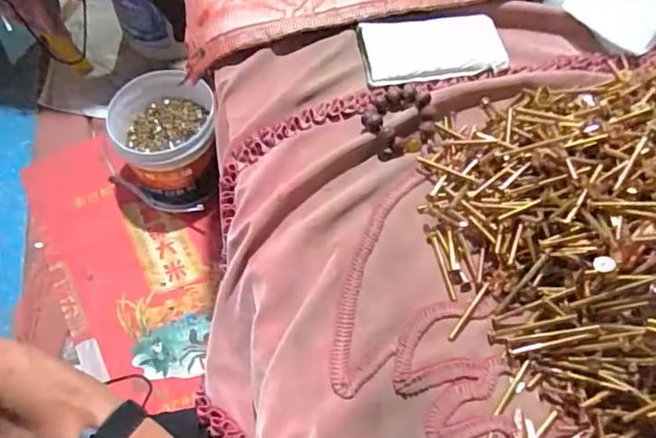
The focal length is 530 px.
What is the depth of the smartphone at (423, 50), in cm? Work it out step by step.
Edge pixels: (361, 55), (504, 45)
Actual span parallel to the image plane ≈ 16.8 cm
Span in pixels = √((504 − 361)² + (55 − 45)²) = 143 px
Depth = focal length × actual span / span in pixels = 530 × 16.8 / 143 = 62.3 cm
